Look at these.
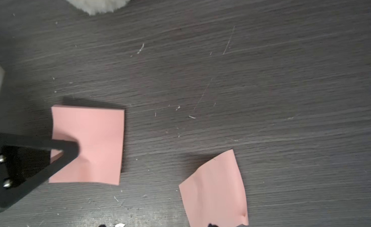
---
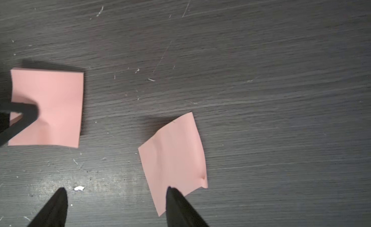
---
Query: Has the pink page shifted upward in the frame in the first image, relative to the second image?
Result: no
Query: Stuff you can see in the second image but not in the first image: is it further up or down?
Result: down
